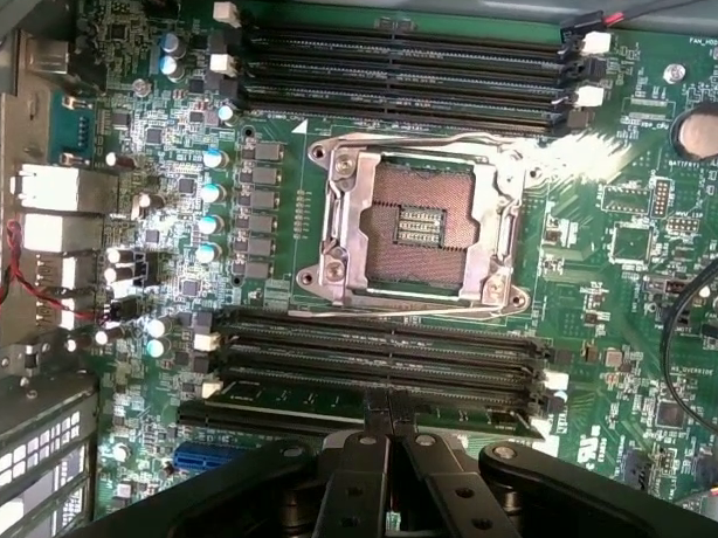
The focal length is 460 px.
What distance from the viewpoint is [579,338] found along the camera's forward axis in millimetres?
203

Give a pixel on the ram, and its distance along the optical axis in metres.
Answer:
[331,400], 0.195 metres

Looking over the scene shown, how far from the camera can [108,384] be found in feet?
0.71

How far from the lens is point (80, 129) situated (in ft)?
0.66

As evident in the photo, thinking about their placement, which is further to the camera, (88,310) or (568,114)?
(88,310)

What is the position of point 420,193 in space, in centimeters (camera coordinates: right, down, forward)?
(2.6, -3.3, 19.9)

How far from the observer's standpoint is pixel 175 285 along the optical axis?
0.688 feet

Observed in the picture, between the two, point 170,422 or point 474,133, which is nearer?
point 474,133

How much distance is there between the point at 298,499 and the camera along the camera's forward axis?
0.315ft

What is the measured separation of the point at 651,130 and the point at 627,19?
4.6 cm

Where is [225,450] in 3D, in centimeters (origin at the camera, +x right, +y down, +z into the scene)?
(-6.2, 8.4, 21.2)

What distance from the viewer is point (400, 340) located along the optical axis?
20.4cm

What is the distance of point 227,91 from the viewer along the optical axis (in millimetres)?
183

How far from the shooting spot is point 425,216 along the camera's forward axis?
20.1 cm

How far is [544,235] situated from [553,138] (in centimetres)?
4.1

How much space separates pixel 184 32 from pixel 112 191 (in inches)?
3.04

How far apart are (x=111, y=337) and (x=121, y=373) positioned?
0.069 ft
